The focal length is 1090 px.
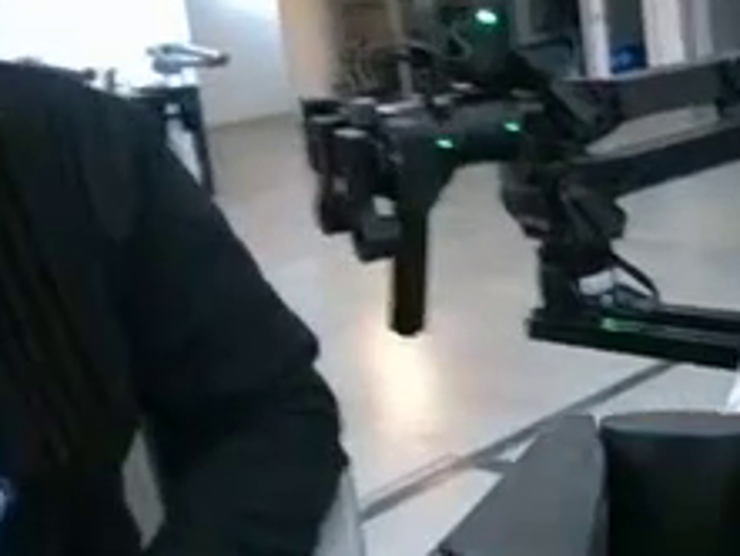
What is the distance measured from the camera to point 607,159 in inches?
34.45

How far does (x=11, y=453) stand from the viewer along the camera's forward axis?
2.047 ft

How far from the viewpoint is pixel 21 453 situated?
0.63 m

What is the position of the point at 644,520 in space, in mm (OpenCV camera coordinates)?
(24, 21, 92)

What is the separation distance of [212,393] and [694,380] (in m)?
0.36

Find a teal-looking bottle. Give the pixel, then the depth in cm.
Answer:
[684, 544], 9.1 cm

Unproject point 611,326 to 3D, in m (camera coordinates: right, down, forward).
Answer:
(0.202, 0.040, 0.883)

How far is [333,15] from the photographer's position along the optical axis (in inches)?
210.20

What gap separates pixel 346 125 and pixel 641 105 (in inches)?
10.56

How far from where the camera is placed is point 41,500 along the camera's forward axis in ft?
2.07

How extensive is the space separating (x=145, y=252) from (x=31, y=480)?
0.461ft

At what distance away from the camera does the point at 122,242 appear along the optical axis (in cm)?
66.4

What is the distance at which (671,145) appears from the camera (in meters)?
0.90

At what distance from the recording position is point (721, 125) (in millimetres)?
930
